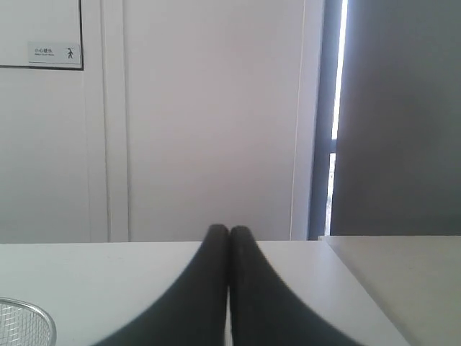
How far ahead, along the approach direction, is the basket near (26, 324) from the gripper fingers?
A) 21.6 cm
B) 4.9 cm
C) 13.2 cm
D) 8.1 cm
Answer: A
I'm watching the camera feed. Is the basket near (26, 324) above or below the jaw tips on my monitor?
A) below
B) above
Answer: A
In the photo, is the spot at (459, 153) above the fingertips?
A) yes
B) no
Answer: A
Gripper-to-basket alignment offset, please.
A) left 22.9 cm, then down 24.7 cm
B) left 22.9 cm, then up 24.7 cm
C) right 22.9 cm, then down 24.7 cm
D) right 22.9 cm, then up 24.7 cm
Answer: A
